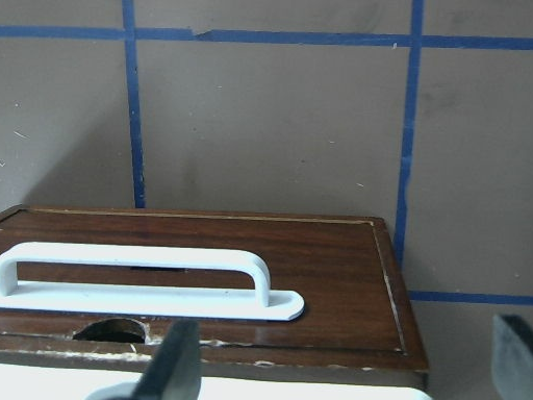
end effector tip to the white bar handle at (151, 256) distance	16.0 cm
